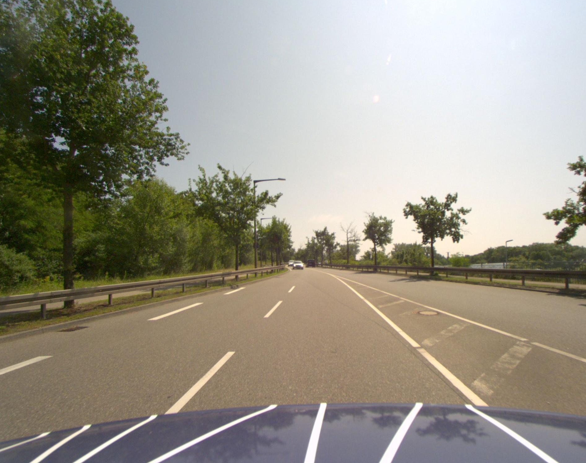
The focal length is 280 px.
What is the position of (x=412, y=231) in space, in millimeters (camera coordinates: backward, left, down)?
(-21621, -9569, 7)

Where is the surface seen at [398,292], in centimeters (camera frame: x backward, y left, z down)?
(-1262, -503, 287)

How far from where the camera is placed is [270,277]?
24.0 meters

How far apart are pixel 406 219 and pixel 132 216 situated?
1975cm

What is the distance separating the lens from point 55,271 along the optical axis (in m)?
18.4

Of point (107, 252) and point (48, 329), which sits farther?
point (107, 252)

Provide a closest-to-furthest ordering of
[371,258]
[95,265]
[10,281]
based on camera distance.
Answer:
[10,281], [95,265], [371,258]

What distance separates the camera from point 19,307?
7.43 metres

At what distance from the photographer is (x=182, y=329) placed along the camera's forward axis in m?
7.39

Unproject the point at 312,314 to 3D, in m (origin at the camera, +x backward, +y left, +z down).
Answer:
(-8.47, -0.63, 2.56)

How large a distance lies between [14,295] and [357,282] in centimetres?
1730

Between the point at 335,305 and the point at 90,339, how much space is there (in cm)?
688

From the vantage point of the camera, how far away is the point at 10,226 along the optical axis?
1696cm

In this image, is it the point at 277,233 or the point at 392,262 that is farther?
the point at 392,262

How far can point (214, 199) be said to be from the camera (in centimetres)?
1771

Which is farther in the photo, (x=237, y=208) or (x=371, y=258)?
(x=371, y=258)

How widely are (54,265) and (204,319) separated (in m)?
14.6

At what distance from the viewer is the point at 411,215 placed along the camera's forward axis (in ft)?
67.3

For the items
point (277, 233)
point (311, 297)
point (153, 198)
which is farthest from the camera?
point (277, 233)

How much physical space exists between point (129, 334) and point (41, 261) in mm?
14834

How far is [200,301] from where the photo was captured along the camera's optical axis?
12.6m

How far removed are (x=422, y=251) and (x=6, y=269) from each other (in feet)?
105

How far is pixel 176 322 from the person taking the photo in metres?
8.34
